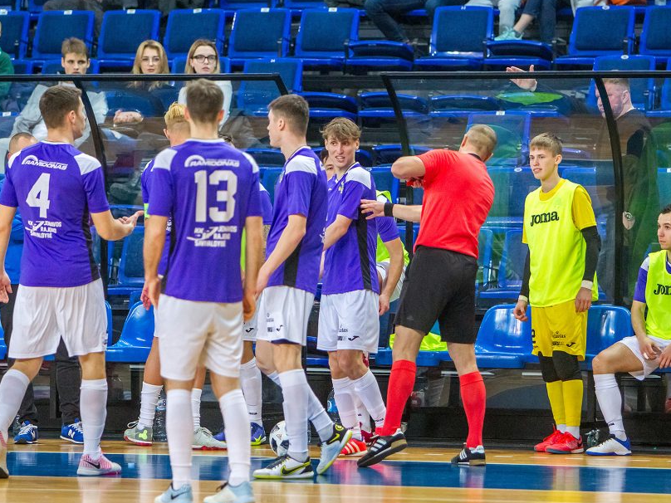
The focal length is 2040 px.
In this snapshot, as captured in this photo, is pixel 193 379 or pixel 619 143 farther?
pixel 619 143

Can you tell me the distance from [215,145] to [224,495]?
1539mm

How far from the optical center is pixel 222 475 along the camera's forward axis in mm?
11015

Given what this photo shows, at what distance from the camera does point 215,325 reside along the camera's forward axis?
8.76m

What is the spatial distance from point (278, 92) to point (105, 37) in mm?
10168

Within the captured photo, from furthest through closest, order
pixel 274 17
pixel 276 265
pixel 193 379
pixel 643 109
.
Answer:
pixel 274 17, pixel 643 109, pixel 276 265, pixel 193 379

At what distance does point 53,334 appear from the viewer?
10.9m

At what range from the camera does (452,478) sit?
11001mm

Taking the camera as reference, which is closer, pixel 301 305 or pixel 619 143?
pixel 301 305

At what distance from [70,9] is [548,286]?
13.6m

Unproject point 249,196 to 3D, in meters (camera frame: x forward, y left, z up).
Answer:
(9.01, 0.38, 0.24)

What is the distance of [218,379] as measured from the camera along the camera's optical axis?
29.0ft

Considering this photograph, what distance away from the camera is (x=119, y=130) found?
1565cm

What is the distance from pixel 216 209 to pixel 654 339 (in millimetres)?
6274

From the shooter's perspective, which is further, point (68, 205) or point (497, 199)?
point (497, 199)

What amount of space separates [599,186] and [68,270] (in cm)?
542

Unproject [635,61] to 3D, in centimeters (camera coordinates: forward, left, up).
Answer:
(1944, -286, 182)

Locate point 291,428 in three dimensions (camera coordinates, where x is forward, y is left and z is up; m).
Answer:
(10.68, 0.23, -0.93)

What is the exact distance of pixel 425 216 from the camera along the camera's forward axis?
485 inches

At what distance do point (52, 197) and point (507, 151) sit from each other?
5106mm

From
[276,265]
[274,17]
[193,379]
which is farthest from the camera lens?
[274,17]

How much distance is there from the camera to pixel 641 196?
14.9 m

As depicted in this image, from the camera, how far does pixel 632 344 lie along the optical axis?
14.3 metres
